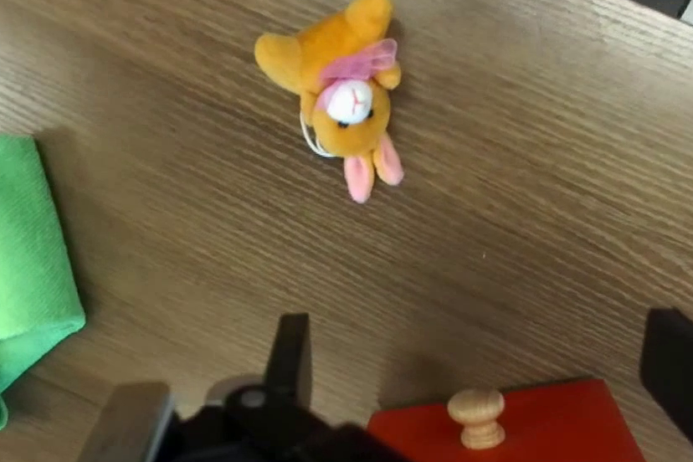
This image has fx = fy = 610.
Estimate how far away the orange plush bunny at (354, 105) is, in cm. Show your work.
True span ≈ 7.5 cm
Endpoints: (320, 22), (386, 183)
Apparent span = √((386 - 320)² + (183 - 22)²) = 174 px
Depth = focal length · true span / apparent span = 610 · 7.5 / 174 = 26.3 cm
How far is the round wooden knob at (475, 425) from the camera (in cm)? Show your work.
True span ≈ 2.5 cm
Endpoints: (475, 389), (476, 448)
Apparent span = √((476 - 475)² + (448 - 389)²) = 59 px
Depth = focal length · true span / apparent span = 610 · 2.5 / 59 = 25.8 cm
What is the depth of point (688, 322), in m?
0.147
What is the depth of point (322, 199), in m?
0.300
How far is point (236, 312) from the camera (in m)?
0.324
